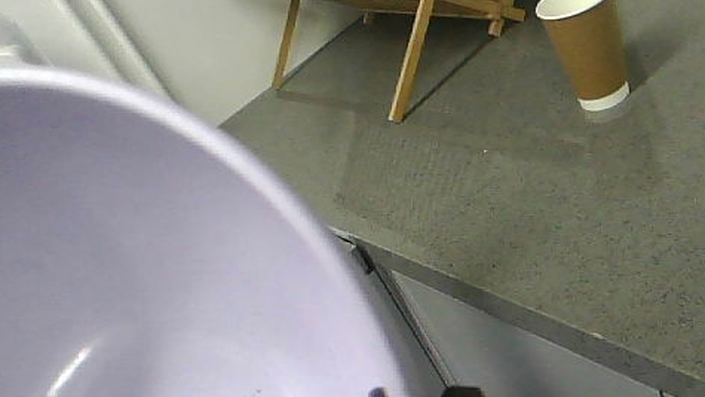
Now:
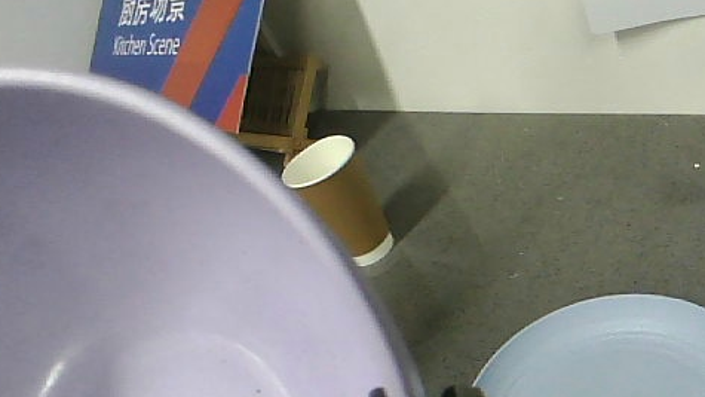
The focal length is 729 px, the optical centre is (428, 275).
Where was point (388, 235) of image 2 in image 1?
[625, 81]
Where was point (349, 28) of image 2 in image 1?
out of view
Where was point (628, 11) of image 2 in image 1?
out of view
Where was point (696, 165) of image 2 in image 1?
out of view
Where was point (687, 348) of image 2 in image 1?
out of view
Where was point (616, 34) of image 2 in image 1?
out of view
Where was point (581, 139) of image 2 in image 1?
out of view
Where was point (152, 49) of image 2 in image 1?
out of view
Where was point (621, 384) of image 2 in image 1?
out of view
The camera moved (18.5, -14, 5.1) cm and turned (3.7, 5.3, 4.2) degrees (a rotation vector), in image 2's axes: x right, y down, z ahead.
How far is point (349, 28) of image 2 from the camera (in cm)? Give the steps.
Match in image 1: out of view, so can't triangulate
Estimated depth ≈ 105.3 cm
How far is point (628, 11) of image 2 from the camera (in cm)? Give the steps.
Match in image 1: out of view, so can't triangulate
Estimated depth ≈ 73.4 cm
